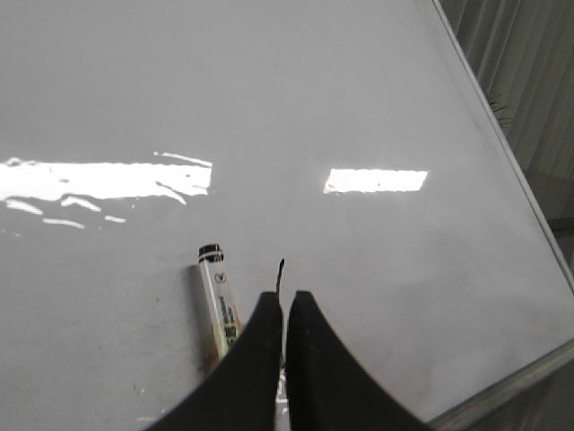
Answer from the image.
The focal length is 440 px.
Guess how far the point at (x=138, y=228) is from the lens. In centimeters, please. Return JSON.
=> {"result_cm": 28.6}
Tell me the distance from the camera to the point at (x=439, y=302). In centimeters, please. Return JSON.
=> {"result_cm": 41.7}
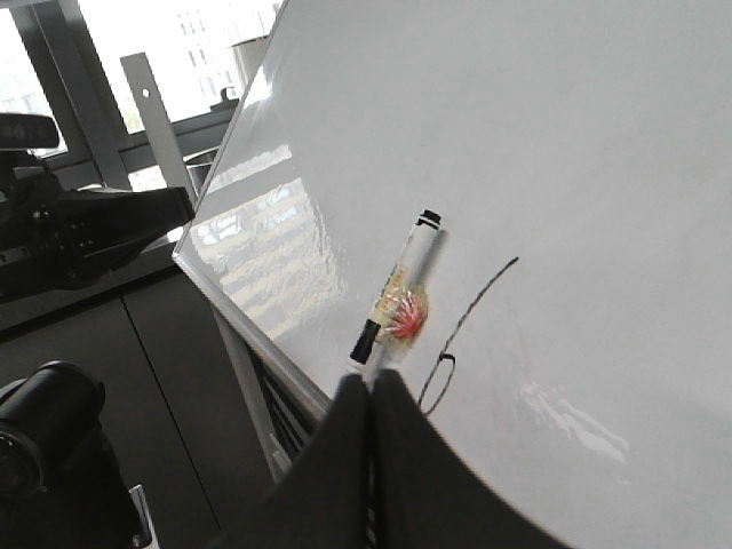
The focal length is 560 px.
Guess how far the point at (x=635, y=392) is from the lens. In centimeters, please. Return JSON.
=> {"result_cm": 23.6}
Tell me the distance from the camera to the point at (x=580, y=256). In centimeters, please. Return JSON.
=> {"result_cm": 28.1}
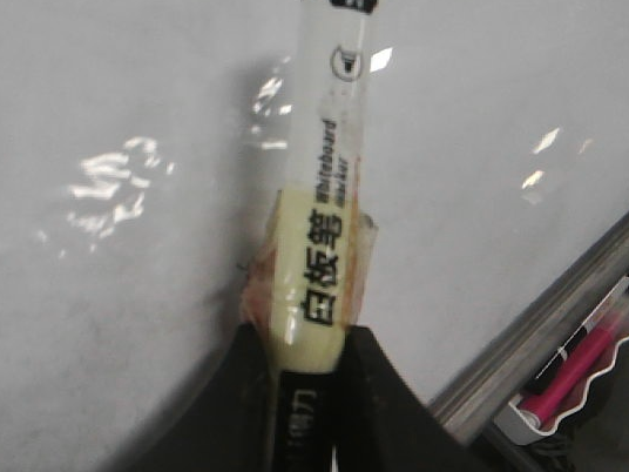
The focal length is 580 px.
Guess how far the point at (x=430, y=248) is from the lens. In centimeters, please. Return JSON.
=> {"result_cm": 19.1}
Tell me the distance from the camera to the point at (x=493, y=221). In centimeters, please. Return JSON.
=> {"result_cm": 20.8}
